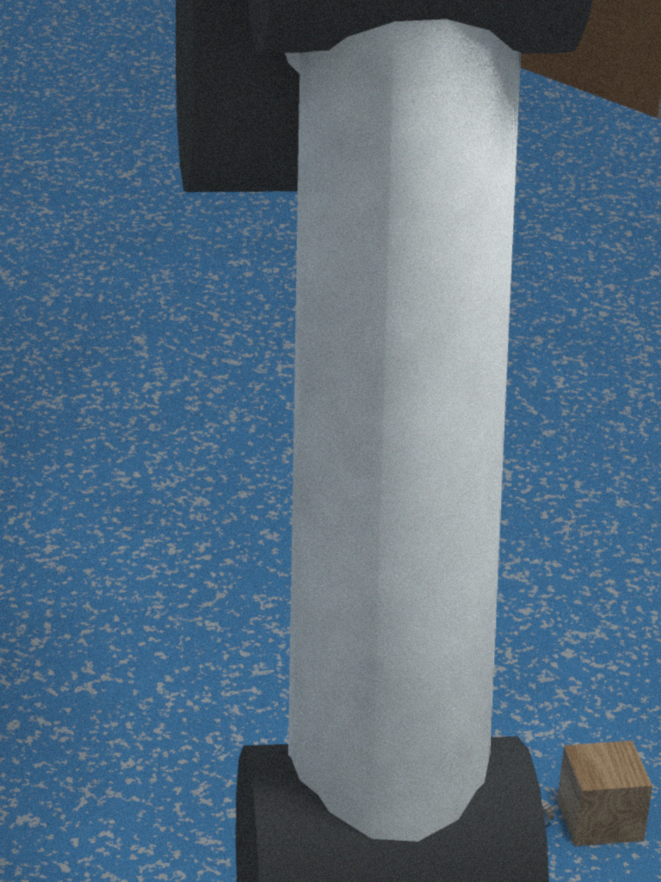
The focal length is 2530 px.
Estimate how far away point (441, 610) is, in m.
0.94
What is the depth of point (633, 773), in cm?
122.5
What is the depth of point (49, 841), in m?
1.21
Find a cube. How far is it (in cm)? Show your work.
Location: (604, 793)
Edge pixels: (601, 742), (608, 844)
Size in pixels = √((608 − 601)² + (844 − 742)²) = 102 px
Real size ≈ 4.9 cm
Distance = focal length × real size / size in pixels = 2530 × 4.9 / 102 = 121.5 cm
